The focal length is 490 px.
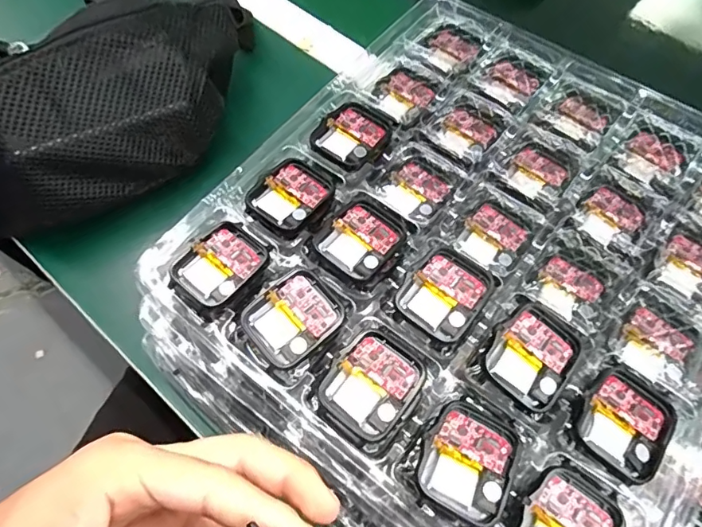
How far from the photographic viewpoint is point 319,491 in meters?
0.200

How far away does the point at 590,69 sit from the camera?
31.6 centimetres

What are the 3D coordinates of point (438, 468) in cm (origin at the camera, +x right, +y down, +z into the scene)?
(3.7, 8.6, 20.5)

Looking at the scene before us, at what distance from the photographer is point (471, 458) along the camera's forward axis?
8.11 inches

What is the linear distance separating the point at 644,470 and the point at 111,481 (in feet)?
0.700

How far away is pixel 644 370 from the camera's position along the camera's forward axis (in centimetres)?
24.3

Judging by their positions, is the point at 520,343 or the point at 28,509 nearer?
the point at 28,509

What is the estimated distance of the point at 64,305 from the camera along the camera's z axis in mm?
1097

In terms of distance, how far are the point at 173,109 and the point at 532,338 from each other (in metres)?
0.293

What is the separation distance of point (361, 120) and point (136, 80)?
0.174m

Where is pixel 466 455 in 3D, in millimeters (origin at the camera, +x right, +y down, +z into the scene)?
(49, 81, 206)

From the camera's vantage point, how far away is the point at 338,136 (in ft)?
0.962

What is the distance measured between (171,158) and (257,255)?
0.557ft

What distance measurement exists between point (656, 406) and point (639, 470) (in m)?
0.031

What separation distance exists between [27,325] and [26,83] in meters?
0.946

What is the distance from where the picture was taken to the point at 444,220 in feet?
0.907

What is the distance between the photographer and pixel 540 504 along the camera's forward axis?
0.201 meters

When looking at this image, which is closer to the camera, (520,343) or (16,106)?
(520,343)

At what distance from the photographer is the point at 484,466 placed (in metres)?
0.205

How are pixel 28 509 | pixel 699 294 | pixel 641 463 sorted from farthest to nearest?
pixel 699 294, pixel 641 463, pixel 28 509

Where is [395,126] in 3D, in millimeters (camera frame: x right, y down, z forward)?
(27, -83, 297)

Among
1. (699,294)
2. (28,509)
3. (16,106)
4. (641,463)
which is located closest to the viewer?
(28,509)
